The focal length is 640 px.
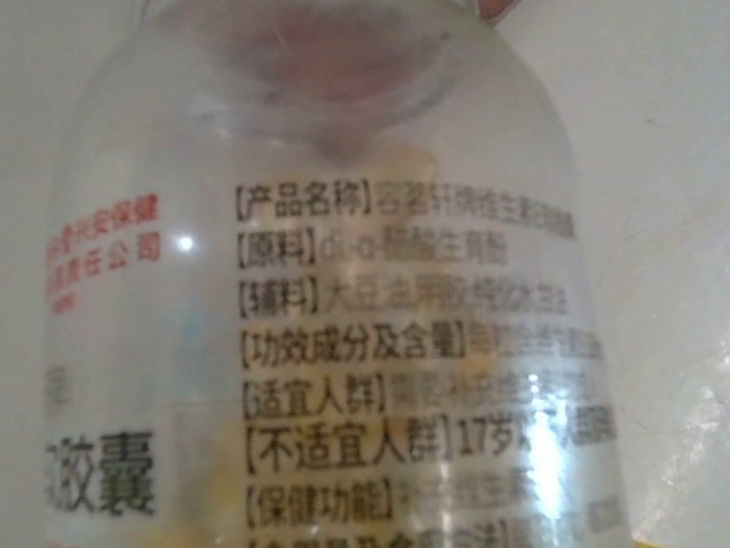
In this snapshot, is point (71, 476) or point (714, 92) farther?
point (714, 92)

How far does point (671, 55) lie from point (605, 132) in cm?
1.7

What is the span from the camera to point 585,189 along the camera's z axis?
0.381 ft

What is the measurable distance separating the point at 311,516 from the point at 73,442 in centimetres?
2.1

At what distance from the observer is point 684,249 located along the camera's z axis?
0.384ft

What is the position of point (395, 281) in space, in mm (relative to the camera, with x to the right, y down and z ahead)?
(2, 1, 49)

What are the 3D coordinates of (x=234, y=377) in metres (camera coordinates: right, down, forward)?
(-0.009, 0.008, 0.045)

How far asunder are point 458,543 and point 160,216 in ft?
0.109

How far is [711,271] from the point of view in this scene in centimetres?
11.7

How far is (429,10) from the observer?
0.204 ft

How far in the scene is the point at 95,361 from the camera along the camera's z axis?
49 millimetres

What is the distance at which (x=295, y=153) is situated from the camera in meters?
0.051

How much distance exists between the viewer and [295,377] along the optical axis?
0.045m

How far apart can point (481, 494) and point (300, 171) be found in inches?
1.11

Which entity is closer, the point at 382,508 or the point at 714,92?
the point at 382,508

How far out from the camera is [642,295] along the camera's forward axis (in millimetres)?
118
